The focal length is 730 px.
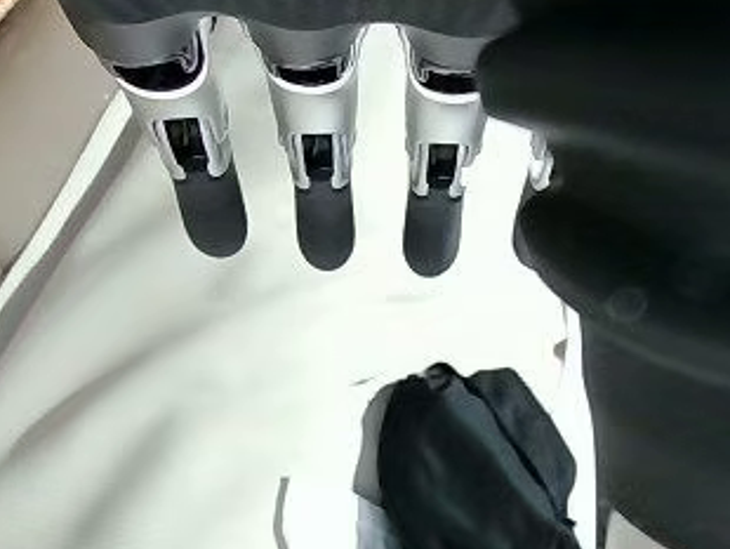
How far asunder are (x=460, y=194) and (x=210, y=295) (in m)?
0.318

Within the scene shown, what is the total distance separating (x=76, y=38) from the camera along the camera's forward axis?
57.8 cm

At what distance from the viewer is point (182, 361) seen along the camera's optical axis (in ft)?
1.431

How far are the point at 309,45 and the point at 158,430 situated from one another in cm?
33.2

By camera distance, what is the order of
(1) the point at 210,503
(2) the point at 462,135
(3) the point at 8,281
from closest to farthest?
(2) the point at 462,135 < (1) the point at 210,503 < (3) the point at 8,281

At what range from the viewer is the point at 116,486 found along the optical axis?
15.51 inches

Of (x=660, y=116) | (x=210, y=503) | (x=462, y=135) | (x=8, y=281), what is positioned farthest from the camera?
(x=8, y=281)

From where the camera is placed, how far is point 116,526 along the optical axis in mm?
381

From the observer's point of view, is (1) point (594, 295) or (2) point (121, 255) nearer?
(1) point (594, 295)

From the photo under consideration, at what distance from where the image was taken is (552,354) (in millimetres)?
739

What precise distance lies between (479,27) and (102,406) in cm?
38.8

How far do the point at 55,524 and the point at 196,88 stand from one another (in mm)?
325

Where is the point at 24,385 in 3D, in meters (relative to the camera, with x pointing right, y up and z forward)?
(-0.199, -0.065, 0.436)

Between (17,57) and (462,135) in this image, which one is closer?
(462,135)

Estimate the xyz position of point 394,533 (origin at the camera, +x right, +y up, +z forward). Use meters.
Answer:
(0.022, -0.165, 0.454)

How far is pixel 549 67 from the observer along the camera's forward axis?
0.059 meters

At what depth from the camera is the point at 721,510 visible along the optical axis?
0.057 meters

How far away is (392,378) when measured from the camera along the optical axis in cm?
49.9

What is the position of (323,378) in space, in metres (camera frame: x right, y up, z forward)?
(-0.023, -0.065, 0.462)

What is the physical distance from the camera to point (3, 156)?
0.518 meters

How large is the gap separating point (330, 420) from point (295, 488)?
5.2 cm

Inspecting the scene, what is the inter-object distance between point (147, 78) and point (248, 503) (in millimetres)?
318
